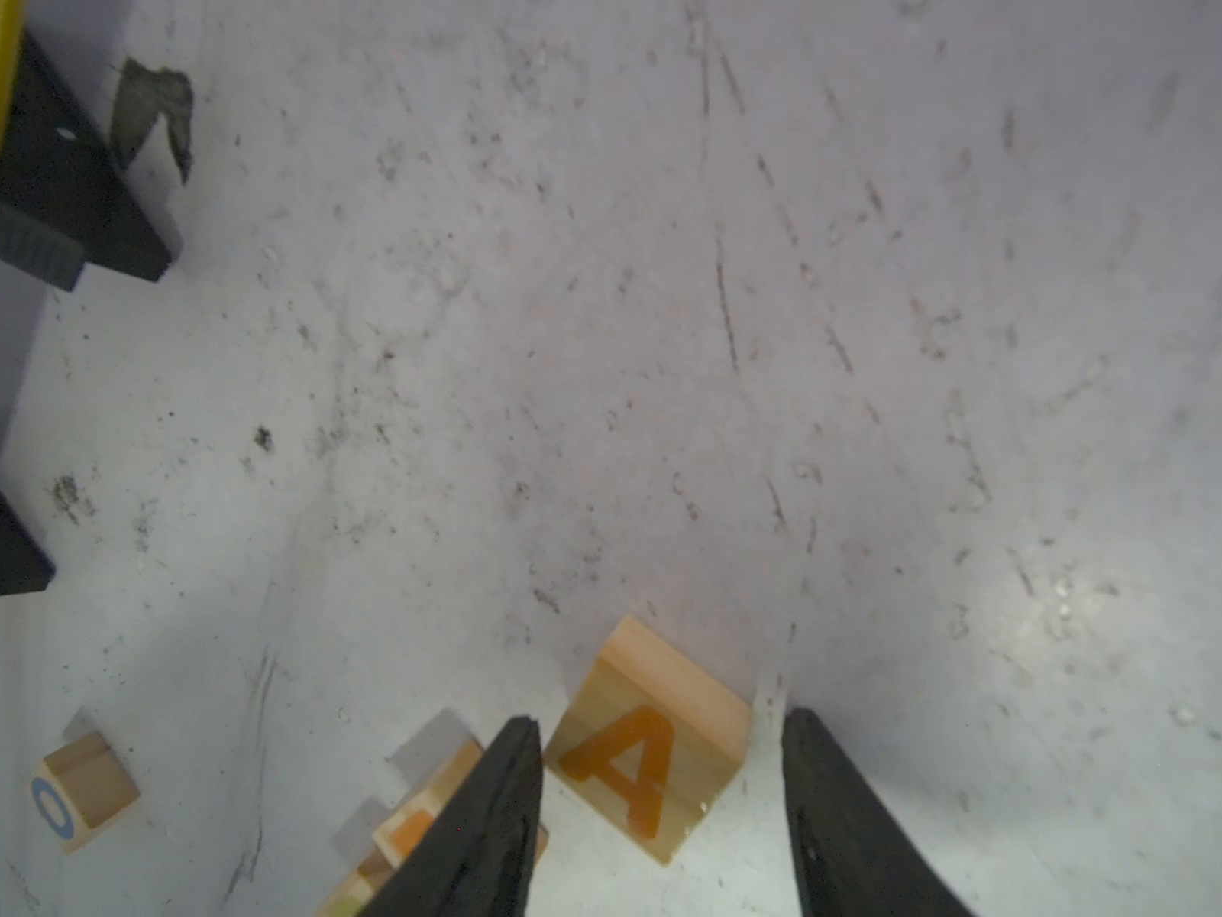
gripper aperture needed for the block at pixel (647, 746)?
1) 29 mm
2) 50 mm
1) 29 mm
